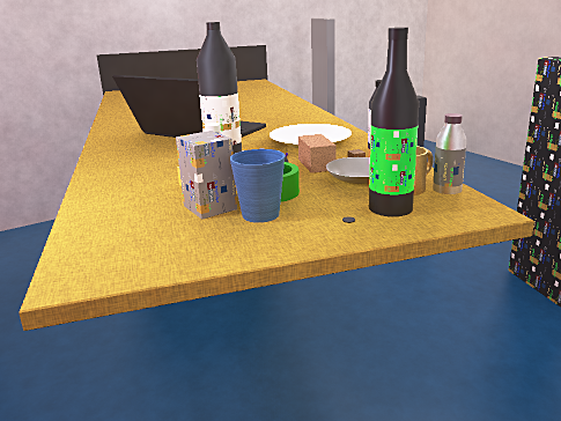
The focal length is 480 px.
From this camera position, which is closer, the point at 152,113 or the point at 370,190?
the point at 370,190

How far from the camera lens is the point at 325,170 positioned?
3.420 ft

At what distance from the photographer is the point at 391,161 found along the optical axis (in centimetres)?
77.7

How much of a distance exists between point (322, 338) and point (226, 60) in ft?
3.871

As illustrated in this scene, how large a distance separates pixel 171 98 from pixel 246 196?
573mm

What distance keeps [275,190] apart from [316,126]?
0.593 meters

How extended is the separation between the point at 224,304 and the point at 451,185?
4.576 ft

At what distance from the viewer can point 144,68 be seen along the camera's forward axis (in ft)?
7.262

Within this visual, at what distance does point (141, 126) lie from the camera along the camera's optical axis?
4.616 feet

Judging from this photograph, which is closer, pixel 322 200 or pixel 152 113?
pixel 322 200

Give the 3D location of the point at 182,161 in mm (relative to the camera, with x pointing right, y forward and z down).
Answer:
(-172, 845, -86)

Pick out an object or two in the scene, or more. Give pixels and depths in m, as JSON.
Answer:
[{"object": "cup", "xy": [258, 183], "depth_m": 0.777}, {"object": "bottle", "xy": [219, 85], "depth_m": 1.059}]

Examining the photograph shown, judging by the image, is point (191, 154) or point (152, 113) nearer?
point (191, 154)

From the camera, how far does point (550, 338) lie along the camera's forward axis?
180.2cm

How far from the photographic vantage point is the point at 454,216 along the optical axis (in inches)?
31.68

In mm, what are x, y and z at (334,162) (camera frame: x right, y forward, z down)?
(115, 1025, -102)

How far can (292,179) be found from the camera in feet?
2.926

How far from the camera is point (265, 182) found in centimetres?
77.8
